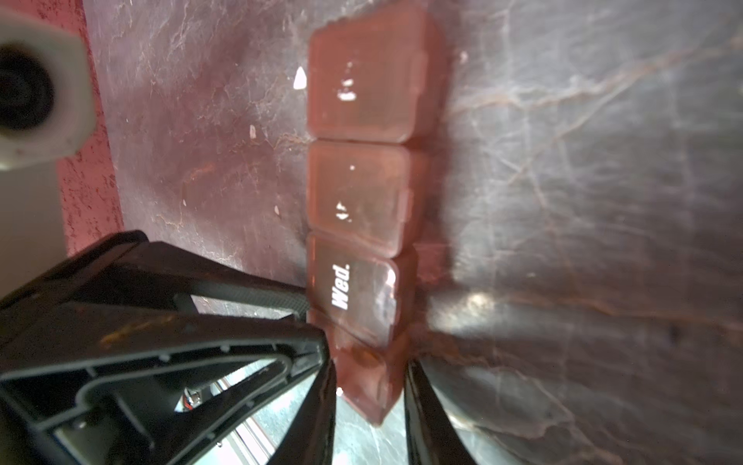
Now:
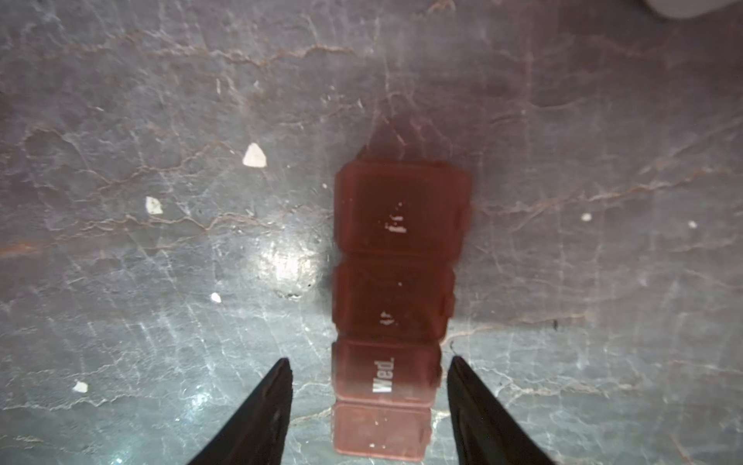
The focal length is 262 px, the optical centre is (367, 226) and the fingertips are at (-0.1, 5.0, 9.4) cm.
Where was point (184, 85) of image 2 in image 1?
[268, 31]
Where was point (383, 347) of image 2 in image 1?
[339, 247]
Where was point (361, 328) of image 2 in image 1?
[322, 220]
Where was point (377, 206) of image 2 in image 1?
[332, 72]
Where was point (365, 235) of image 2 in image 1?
[323, 108]
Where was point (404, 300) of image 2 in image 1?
[356, 189]
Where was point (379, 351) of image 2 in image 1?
[336, 251]
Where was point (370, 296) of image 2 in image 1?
[328, 181]
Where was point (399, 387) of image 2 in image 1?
[354, 308]
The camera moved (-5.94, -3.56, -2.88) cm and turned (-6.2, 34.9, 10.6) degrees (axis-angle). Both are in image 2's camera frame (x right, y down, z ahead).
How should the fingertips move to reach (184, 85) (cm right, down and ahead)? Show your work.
Match in image 1: (268, 31)
Lens distortion: small
With the camera's turn undone = (268, 31) rotated by (6.2, -34.9, -10.6) degrees = (-161, -148)
Shift in x = -161 − 184 = -345 px
Pixels from centre = -161 − 367 = -528 px
Depth = (focal length × move right − pixels from centre × move ahead) ÷ shift = (262 × (-5.94) − (-528) × (-2.88)) ÷ (-345) = (-1556.28 − 1520.64) ÷ (-345) = -3076.92 ÷ (-345) = 8.9 cm
Right of the camera ≈ -6.3 cm
Down from the camera ≈ -4.5 cm
From the fingertips = (right, down, depth) − fingertips = (-6.3, -4.5, 8.9) − (-0.1, 5.0, 9.4) = (-6.2, -9.5, -0.5) cm
Between the fingers? no
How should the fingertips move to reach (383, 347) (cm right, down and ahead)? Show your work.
Match in image 1: (339, 247)
Lens distortion: small
With the camera's turn undone = (339, 247) rotated by (6.2, -34.9, -10.6) degrees = (145, 244)
Shift in x = 145 − 383 = -238 px
Pixels from centre = 145 − 367 = -222 px
Depth = (focal length × move right − pixels from centre × move ahead) ÷ shift = (262 × (-5.94) − (-222) × (-2.88)) ÷ (-238) = (-1556.28 − 639.36) ÷ (-238) = -2195.64 ÷ (-238) = 9.2 cm
Right of the camera ≈ 0.6 cm
Down from the camera ≈ 4.0 cm
From the fingertips = (right, down, depth) − fingertips = (0.6, 4.0, 9.2) − (-0.1, 5.0, 9.4) = (0.7, -1.0, -0.2) cm
Between the fingers? yes
